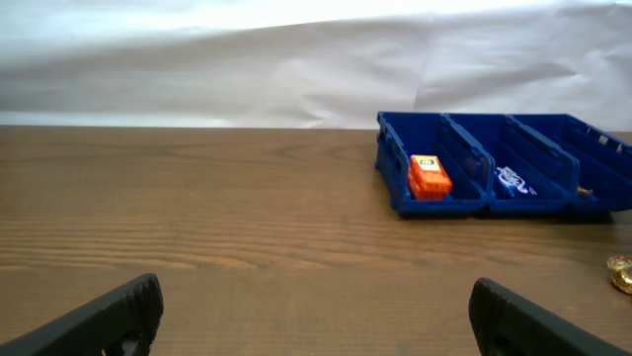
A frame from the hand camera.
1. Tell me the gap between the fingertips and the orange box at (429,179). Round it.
Approximately 13 inches.
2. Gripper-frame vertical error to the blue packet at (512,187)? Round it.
4 inches down.
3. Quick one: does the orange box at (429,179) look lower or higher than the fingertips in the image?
Higher.
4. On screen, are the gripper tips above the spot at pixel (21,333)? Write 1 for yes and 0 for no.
1.
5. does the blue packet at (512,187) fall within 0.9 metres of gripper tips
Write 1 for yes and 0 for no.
1
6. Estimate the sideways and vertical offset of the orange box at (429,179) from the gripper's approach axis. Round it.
5 inches right / 4 inches down.
